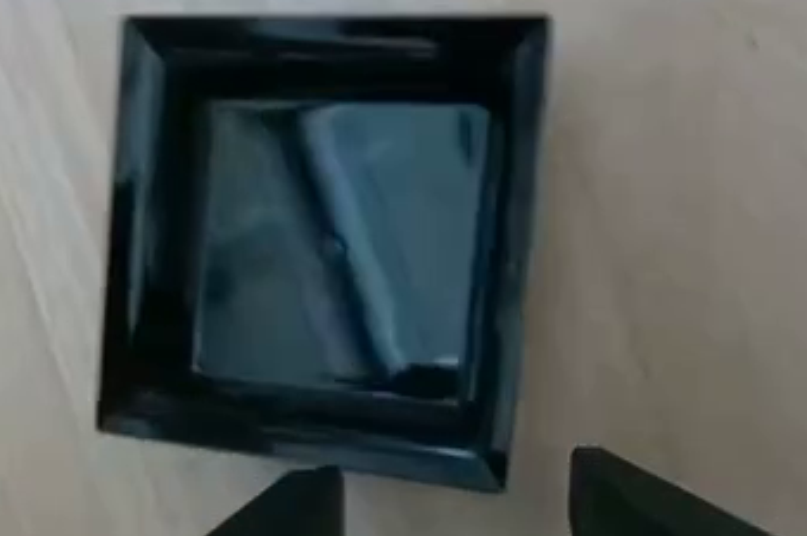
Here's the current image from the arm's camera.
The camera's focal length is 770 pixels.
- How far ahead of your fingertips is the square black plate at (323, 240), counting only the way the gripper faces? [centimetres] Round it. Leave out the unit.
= 1
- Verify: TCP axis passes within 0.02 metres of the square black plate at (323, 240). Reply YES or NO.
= NO.
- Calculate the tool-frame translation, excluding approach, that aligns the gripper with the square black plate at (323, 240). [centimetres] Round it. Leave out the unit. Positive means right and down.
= -2, -3
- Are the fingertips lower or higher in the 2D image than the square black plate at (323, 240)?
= Lower.
